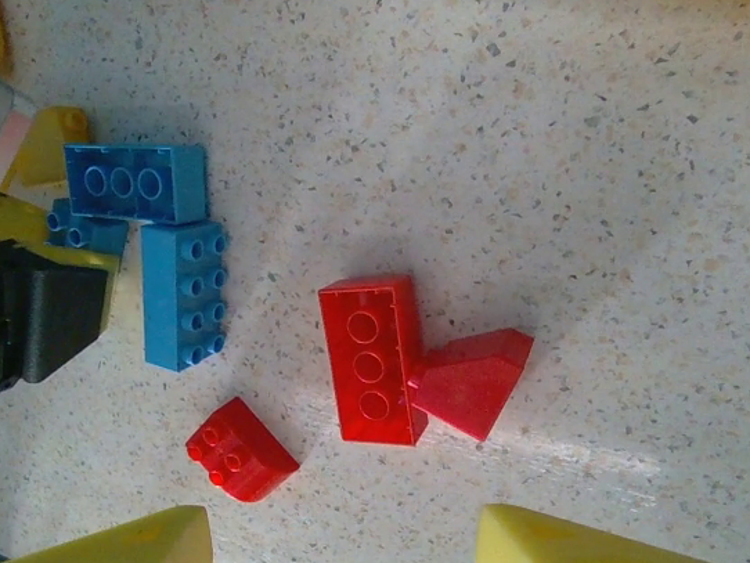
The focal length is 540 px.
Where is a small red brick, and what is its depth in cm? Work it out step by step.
Pixel: (241, 450)
Endpoints: (207, 419), (270, 490)
Size in the image = √((270 - 207)² + (490 - 419)²) = 95 px
Physical size ≈ 4.6 cm
Depth = focal length × physical size / size in the image = 540 × 4.6 / 95 = 26.1 cm
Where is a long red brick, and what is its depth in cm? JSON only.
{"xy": [370, 360], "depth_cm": 20.8}
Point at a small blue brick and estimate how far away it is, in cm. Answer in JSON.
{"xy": [87, 231], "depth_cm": 25.4}
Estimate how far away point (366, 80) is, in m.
0.20
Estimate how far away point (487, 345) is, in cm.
19.1
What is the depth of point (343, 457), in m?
0.25
